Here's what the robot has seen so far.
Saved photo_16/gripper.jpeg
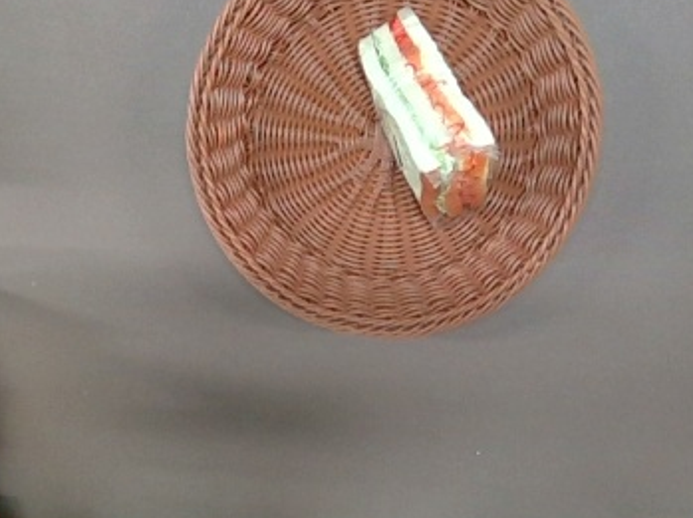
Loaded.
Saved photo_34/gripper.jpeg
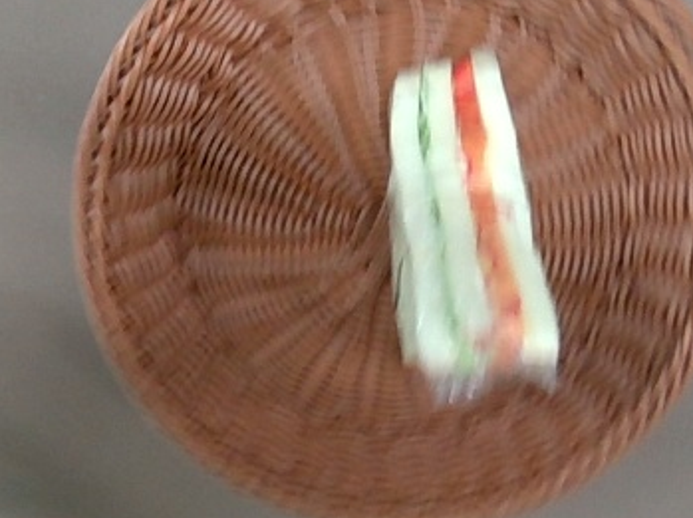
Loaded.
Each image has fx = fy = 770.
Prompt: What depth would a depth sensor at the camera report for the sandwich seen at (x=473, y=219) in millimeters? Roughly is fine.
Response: I'd estimate 299 mm.

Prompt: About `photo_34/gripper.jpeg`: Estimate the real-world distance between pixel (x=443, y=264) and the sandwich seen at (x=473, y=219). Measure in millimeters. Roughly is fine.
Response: Around 22 mm, point to point.

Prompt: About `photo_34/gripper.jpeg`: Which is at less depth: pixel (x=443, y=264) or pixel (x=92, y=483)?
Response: Pixel (x=443, y=264), by the look of it.

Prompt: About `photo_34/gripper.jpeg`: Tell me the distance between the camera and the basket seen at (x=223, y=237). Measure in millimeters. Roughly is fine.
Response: The depth is 395 mm.

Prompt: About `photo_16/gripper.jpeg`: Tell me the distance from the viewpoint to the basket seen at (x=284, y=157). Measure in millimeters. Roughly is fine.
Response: Around 609 mm.

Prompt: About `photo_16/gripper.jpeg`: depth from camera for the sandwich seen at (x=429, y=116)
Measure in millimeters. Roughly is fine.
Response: Its depth is about 501 mm.

